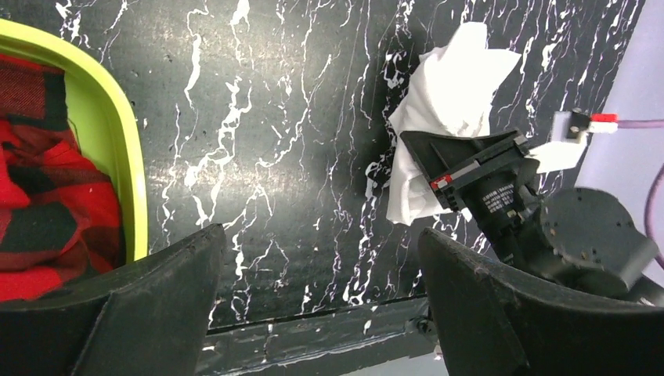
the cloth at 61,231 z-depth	20.6 cm.
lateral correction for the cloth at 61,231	Left by 16.1 cm.
